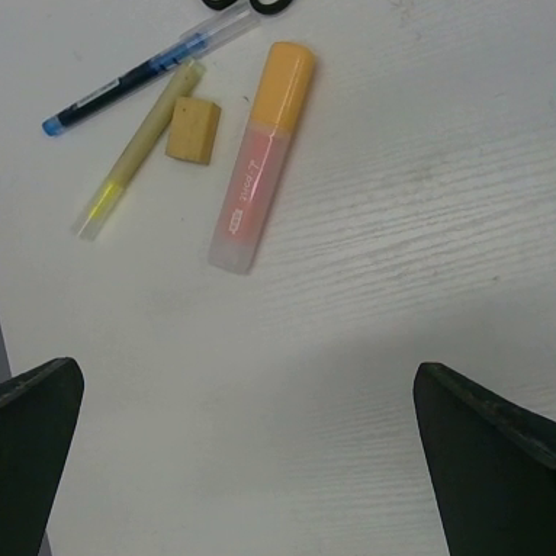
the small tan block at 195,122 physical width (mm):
24
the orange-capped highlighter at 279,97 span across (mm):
22
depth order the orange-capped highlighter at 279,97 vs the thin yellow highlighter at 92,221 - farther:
thin yellow highlighter
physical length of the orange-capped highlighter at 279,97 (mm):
118
